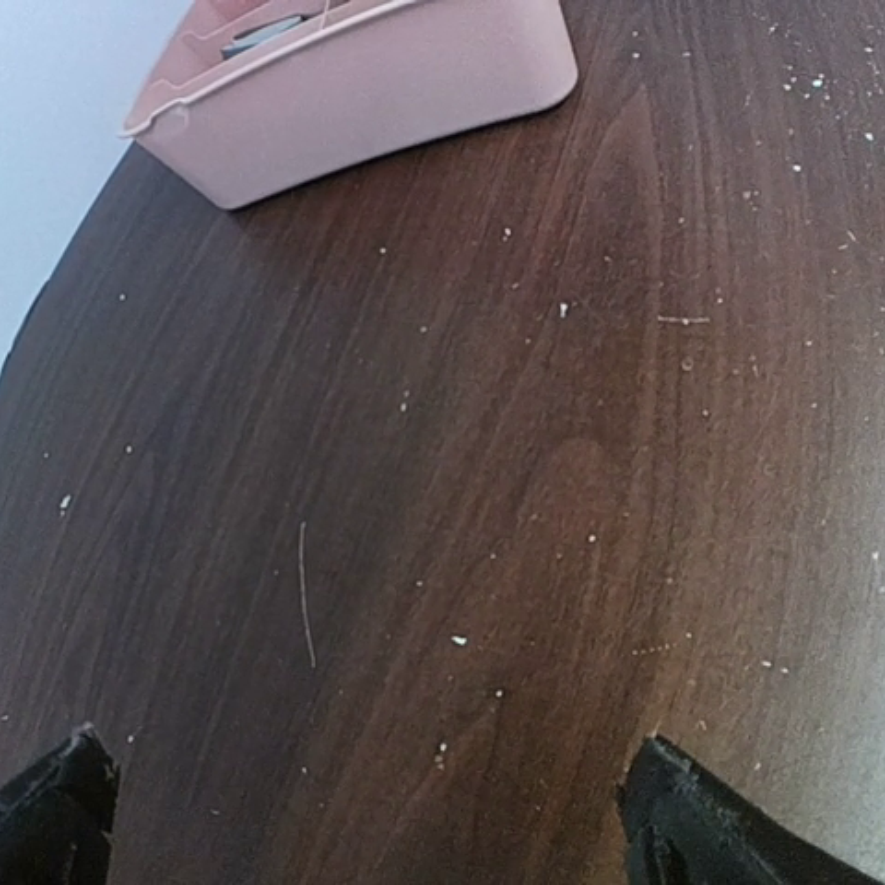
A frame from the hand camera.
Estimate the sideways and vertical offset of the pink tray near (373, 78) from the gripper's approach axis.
Right: 0.1in; up: 5.6in.
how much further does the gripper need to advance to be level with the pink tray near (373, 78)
Around 9.0in.
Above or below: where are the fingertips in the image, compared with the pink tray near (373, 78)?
Below.
